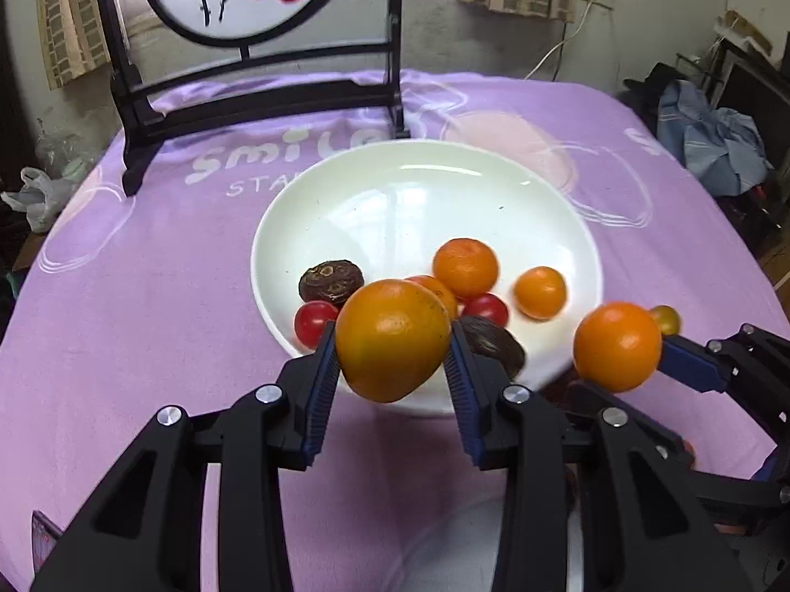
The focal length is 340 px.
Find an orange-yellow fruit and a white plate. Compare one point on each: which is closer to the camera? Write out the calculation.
Orange-yellow fruit: at (394, 326), depth ≈ 9.4 cm
White plate: at (379, 205), depth ≈ 29.3 cm
Depths: 9.4 < 29.3
Answer: orange-yellow fruit
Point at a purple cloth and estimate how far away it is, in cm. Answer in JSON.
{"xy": [136, 314], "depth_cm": 21.4}
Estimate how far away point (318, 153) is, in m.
0.347
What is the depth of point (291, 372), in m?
0.089
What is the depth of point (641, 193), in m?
0.315
